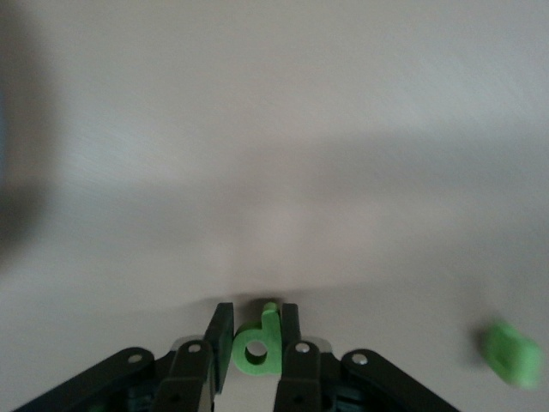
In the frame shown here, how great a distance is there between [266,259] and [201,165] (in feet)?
0.179

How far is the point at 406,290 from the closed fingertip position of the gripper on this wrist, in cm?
7.8

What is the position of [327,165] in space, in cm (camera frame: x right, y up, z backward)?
(2.4, 2.1, -15.7)

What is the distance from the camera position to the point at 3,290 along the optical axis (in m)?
0.161

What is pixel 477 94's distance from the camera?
15.4 cm

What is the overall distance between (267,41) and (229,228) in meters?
0.087

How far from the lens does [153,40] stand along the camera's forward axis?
0.147 meters

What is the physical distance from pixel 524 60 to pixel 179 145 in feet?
0.538

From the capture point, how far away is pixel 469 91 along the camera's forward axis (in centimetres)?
15.4

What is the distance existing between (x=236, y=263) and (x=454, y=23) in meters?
0.149

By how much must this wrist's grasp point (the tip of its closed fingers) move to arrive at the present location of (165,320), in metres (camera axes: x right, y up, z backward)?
(-0.045, 0.007, -0.001)

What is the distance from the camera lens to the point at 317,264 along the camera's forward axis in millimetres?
163

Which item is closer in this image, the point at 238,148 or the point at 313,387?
the point at 313,387

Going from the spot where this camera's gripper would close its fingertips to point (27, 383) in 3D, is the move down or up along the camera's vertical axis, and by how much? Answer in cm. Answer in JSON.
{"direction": "down", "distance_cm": 2.6}

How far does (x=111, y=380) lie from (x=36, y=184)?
104mm

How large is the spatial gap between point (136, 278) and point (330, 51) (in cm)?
14.0

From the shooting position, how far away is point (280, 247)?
16.1 cm

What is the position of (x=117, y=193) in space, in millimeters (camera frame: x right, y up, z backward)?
(-75, 8, -155)

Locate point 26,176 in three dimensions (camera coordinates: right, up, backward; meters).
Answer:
(-0.116, 0.015, -0.152)

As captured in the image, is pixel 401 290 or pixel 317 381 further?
pixel 401 290

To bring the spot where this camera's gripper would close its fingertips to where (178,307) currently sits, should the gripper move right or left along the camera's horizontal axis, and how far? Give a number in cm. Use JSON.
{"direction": "left", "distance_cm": 3.8}

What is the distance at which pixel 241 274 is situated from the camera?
0.163m

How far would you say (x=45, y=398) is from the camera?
0.299ft

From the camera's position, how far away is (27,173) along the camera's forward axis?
15.2 centimetres
